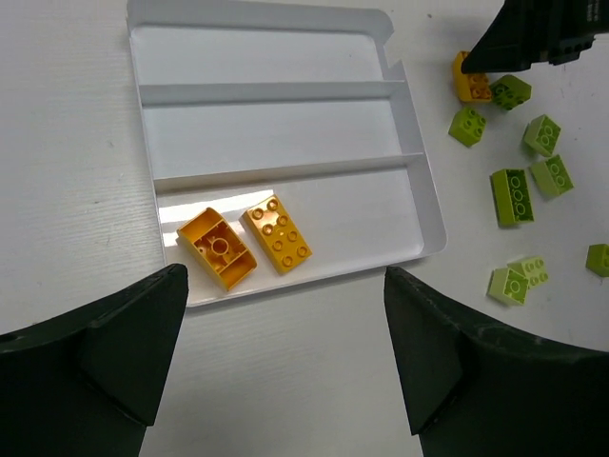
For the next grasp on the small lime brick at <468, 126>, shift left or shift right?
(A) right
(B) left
A
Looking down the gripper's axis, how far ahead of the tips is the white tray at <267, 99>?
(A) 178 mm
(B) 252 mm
B
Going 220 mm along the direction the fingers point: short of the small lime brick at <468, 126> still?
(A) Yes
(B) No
A
